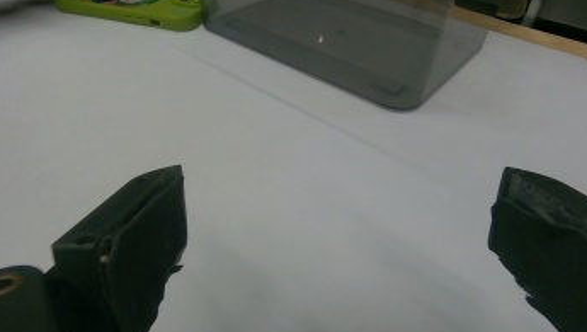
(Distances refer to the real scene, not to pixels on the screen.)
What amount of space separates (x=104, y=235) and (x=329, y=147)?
7.04 inches

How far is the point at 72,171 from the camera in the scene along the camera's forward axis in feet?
0.69

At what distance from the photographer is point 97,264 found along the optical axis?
0.202ft

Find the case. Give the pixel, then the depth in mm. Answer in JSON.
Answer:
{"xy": [131, 4], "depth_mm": 364}

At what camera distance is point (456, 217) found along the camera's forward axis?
19.4cm

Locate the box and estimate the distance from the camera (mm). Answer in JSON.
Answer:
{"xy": [341, 31], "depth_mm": 252}

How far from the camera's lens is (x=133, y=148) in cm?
22.6

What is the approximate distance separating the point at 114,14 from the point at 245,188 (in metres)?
0.26

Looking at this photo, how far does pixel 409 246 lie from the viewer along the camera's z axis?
0.592 feet

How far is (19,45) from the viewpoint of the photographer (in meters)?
0.32

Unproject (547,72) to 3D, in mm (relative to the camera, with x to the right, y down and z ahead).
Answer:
(218, -81, 312)

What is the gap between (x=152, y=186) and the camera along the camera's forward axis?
0.08 metres

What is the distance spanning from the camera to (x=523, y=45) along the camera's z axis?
351 millimetres

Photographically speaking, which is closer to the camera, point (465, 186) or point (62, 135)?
point (465, 186)

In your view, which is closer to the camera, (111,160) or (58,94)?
(111,160)

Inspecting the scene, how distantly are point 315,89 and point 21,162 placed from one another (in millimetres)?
194

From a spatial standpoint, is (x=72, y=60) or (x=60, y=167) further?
(x=72, y=60)

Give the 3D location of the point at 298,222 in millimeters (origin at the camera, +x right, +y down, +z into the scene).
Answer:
(3, 29, 189)

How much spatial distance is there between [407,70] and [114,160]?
190 millimetres
